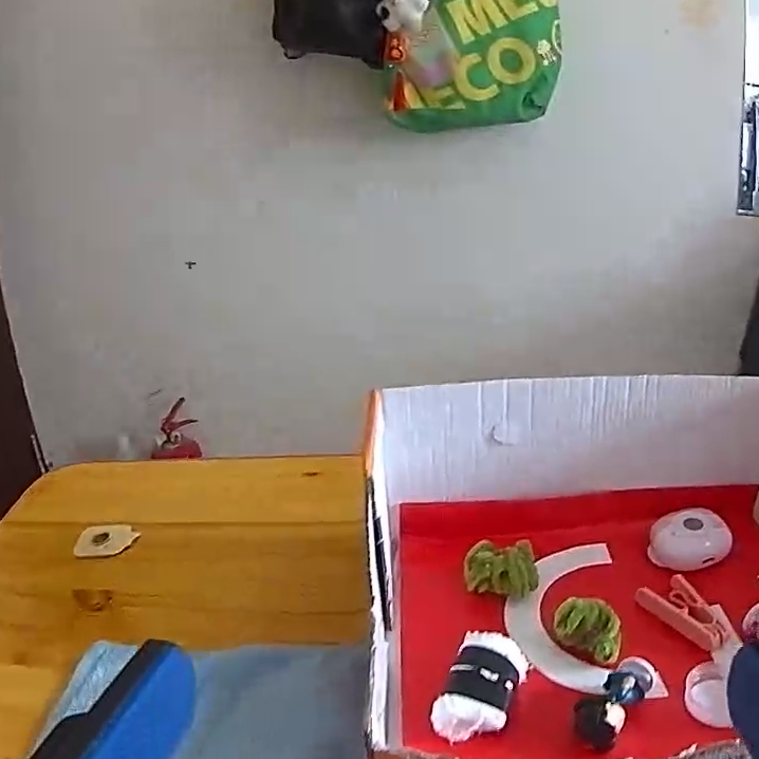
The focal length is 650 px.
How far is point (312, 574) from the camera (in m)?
0.41
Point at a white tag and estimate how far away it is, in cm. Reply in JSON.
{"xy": [105, 539], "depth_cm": 44.6}
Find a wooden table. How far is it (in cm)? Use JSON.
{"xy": [205, 539], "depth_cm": 44.8}
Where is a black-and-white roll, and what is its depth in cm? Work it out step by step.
Pixel: (480, 682)
Endpoints: (447, 675), (512, 705)
Apparent span = sqrt((512 - 447)^2 + (705 - 675)^2) = 72 px
Actual span ≈ 3.5 cm
Depth = focal length * actual span / apparent span = 650 * 3.5 / 72 = 31.6 cm
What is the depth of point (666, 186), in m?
1.24
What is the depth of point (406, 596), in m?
0.39
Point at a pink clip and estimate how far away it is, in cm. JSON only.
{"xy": [683, 608], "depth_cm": 35.0}
